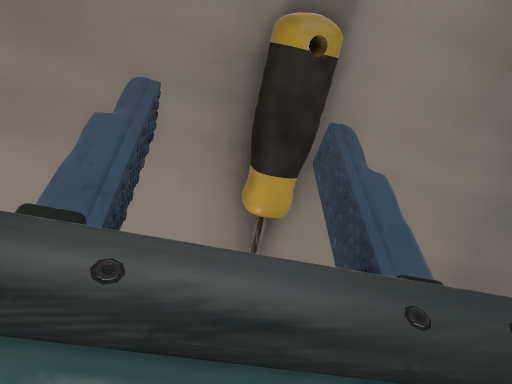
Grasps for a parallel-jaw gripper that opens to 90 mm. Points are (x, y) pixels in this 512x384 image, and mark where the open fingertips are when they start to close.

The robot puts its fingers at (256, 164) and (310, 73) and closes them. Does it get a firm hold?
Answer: No

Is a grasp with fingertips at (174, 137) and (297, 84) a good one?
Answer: No

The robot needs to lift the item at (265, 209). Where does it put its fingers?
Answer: [[232, 109], [331, 130]]

